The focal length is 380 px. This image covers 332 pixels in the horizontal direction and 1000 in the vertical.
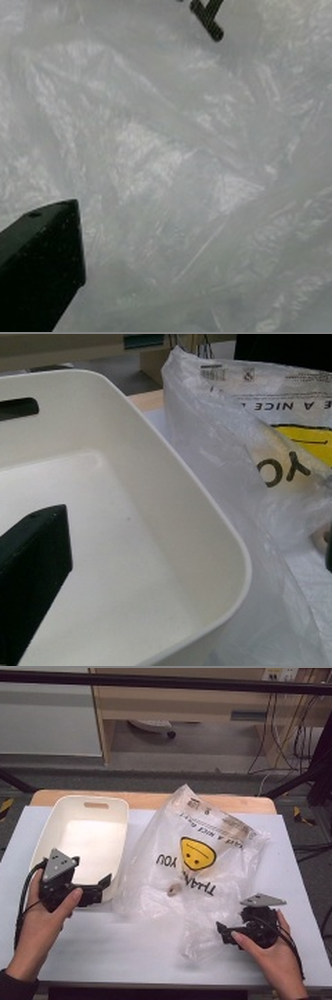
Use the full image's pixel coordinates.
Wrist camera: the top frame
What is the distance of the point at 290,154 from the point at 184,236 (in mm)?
44

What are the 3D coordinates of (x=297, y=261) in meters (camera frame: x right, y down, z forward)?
(0.039, 0.028, 0.107)

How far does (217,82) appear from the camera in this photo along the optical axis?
0.137 m

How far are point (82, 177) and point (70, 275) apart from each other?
4.6 centimetres

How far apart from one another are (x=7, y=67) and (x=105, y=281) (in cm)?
10.1

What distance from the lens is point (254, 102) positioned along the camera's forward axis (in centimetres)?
13.1

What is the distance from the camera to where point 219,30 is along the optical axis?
14.5 centimetres

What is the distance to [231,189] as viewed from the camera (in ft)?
0.395

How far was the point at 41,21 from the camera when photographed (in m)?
0.165

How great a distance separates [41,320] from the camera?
0.249 feet

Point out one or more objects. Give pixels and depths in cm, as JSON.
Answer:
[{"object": "bag", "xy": [198, 173], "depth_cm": 12.4}]

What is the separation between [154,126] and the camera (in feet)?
0.436

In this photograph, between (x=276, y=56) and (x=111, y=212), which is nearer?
(x=111, y=212)

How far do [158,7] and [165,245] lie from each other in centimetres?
9.8

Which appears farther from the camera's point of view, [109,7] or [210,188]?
[109,7]

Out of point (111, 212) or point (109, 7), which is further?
point (109, 7)

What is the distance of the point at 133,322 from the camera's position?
4.28 inches

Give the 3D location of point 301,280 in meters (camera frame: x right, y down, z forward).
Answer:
(0.039, 0.033, 0.105)
